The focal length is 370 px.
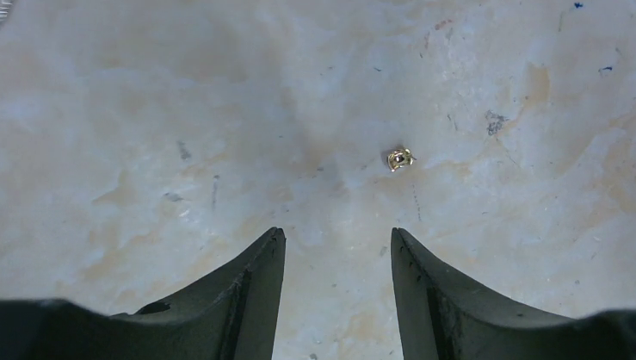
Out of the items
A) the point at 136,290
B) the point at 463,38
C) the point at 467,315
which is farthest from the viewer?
the point at 136,290

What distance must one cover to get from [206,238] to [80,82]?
9.5cm

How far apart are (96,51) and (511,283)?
0.247 metres

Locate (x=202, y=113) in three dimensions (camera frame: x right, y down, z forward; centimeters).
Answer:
(-5.5, -3.2, 18.2)

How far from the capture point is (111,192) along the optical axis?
0.640 feet

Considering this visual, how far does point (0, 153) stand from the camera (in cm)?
18.9

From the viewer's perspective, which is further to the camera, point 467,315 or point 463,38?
point 463,38

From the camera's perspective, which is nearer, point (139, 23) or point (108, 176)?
point (139, 23)

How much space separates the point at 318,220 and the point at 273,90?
7.1 cm

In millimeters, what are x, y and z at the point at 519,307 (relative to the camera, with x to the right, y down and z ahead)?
(41, 26, 73)

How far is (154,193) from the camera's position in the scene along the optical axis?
0.639 feet

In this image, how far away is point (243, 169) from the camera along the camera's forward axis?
0.624 feet

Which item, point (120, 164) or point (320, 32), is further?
point (120, 164)

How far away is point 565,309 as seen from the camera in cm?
21.5

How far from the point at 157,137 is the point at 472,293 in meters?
0.161

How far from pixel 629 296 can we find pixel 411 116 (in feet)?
0.582

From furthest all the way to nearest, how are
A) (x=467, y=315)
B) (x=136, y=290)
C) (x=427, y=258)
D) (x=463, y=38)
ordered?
(x=136, y=290) > (x=463, y=38) > (x=427, y=258) > (x=467, y=315)

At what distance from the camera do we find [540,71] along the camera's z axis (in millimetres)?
173

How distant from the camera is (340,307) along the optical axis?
21.5cm

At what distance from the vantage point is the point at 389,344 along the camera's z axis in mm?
224

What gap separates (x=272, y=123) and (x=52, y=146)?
10.9cm

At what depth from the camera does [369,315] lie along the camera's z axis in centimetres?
21.7

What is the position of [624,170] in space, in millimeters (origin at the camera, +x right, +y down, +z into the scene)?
(163, -5, 187)
